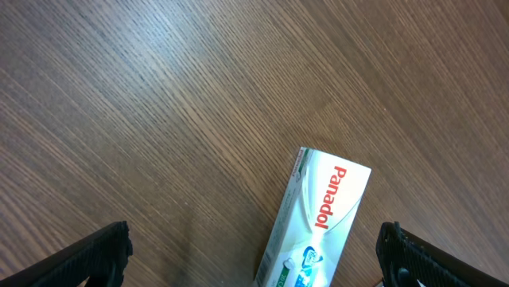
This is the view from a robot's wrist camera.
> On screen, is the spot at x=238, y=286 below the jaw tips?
Yes.
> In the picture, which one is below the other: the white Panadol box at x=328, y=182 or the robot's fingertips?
The robot's fingertips.
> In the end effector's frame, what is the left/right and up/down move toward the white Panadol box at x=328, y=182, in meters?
Right by 0.054 m / down by 0.036 m.
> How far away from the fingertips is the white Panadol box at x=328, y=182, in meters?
0.109 m.
